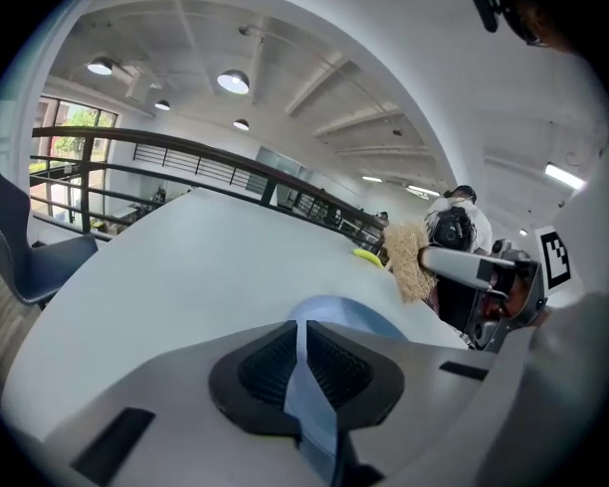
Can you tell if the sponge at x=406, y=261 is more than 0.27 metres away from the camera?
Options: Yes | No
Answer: No
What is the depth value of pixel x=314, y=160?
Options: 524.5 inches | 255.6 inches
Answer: 255.6 inches
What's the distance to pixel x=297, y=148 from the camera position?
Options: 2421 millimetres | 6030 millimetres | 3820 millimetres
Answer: 6030 millimetres
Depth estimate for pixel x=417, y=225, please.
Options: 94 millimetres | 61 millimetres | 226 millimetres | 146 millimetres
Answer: 146 millimetres
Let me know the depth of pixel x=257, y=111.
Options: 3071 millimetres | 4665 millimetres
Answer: 4665 millimetres
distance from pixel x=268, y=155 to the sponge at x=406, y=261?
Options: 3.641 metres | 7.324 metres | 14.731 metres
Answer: 7.324 metres
